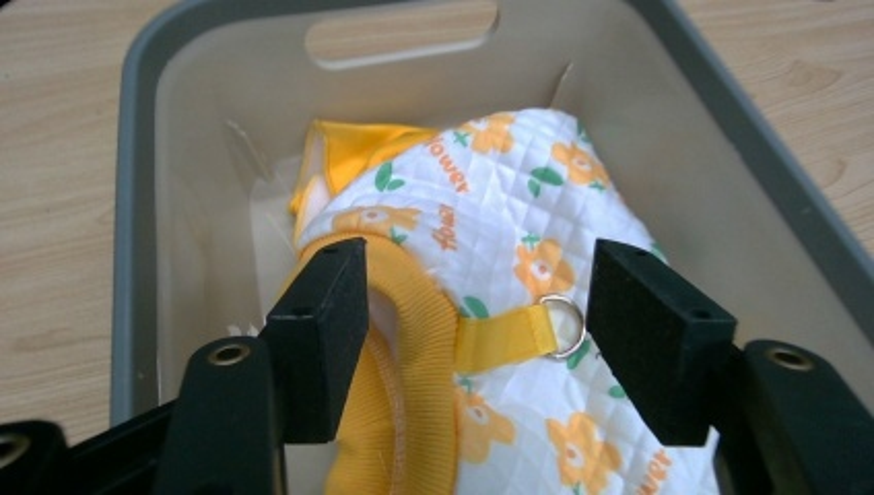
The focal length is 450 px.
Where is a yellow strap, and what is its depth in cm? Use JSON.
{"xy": [506, 339], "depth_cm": 16.7}
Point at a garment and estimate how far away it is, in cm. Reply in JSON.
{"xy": [481, 207], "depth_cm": 18.7}
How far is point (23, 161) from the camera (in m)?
0.224
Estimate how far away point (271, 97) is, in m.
0.193
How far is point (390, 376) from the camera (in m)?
0.141
